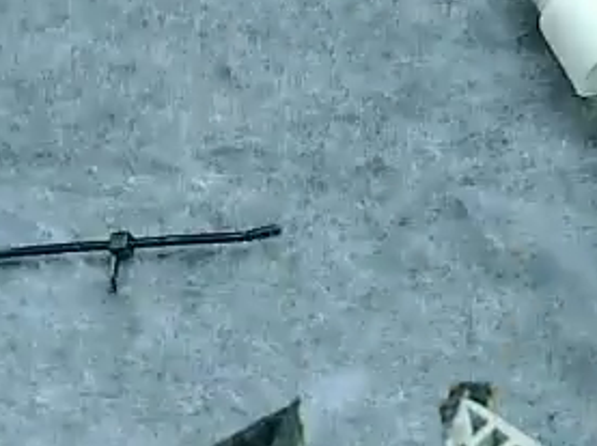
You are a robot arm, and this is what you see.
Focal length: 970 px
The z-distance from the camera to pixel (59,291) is 21 cm.
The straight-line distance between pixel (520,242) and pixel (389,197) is 3 cm.
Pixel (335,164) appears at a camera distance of 21 cm.
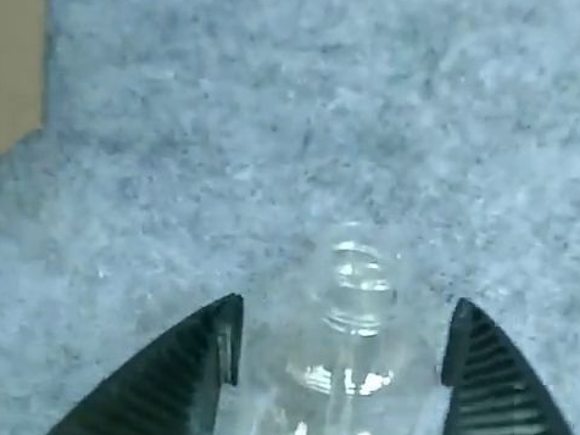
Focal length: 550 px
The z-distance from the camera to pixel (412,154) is 12 cm.
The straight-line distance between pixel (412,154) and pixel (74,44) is 7 cm.
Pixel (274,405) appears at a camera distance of 14 cm.
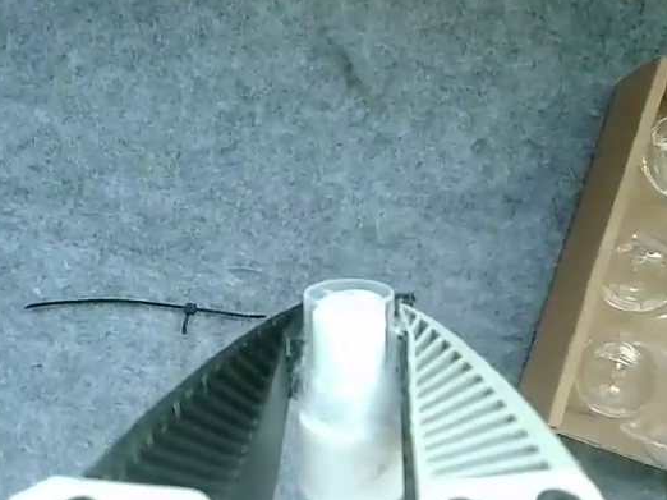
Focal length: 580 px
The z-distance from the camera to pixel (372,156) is 26 cm.
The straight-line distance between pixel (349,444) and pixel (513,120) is 18 cm.
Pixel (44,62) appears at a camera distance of 26 cm.
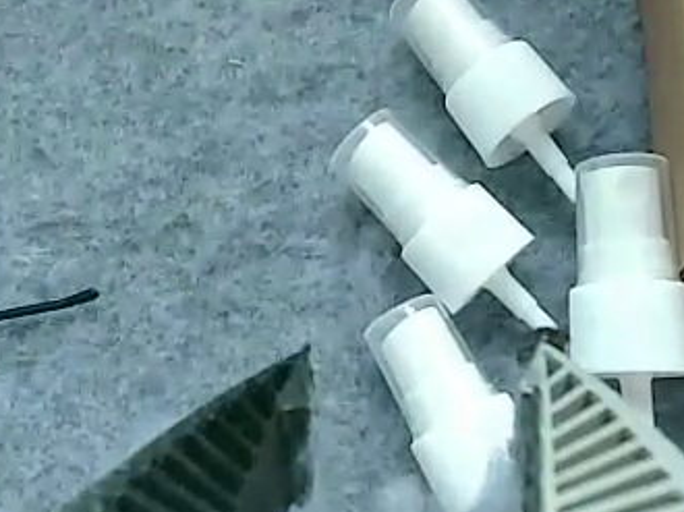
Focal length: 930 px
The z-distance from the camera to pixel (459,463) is 17 cm.
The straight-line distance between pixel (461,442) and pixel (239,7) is 12 cm.
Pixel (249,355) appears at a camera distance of 20 cm.
